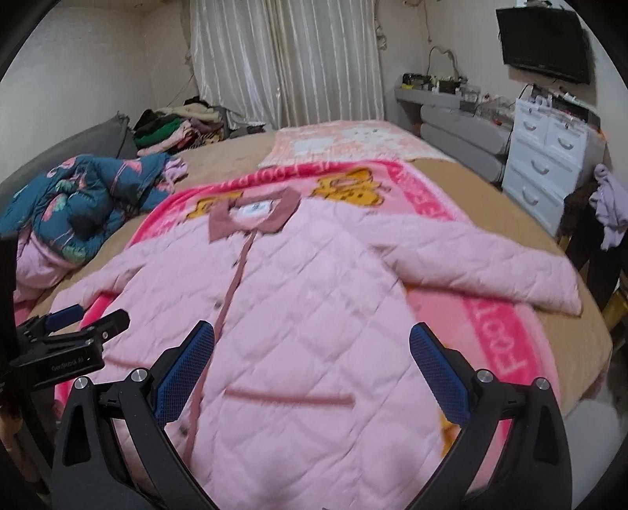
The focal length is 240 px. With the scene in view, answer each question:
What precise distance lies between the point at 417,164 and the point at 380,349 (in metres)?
0.733

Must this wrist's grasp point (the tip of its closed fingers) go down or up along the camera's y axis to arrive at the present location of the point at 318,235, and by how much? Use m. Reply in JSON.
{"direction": "up", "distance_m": 0.078}

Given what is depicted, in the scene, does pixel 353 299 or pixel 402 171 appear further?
pixel 402 171

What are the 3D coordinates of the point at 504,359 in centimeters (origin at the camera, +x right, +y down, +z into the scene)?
(25.9, 13.7, 22.4)

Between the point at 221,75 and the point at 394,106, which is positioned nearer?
the point at 221,75

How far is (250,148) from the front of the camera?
4.125ft

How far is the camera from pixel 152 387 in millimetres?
61

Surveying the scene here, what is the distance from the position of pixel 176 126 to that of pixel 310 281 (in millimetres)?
2255

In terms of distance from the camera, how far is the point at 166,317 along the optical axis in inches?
13.01

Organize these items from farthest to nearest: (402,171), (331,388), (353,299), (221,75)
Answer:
(221,75) > (402,171) > (353,299) > (331,388)

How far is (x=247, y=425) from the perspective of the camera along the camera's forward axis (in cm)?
19.5

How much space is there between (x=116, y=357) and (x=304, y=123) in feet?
9.335

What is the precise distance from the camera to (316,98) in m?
2.325

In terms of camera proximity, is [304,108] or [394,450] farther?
[304,108]

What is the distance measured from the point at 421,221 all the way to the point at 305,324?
0.959 feet

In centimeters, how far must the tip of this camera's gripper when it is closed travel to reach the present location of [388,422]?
15.1

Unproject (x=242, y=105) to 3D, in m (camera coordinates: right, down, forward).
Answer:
(-0.807, -1.776, 2.320)

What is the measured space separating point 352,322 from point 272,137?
1.459 meters

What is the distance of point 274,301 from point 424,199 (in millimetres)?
450

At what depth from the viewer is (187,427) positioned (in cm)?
19.5

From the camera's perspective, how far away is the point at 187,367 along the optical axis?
81 millimetres

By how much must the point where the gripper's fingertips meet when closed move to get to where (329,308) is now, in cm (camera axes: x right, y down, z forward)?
(2.3, 3.0, 18.6)

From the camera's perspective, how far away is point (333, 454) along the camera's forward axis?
0.547 feet

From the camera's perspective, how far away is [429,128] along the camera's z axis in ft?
5.943

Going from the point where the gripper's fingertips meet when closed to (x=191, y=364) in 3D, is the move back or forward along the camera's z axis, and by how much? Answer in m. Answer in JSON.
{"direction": "back", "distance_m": 0.045}

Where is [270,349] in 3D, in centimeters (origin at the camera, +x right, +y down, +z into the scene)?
(-5.0, 11.0, 27.3)

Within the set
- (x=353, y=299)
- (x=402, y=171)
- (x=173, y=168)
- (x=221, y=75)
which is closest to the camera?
(x=353, y=299)
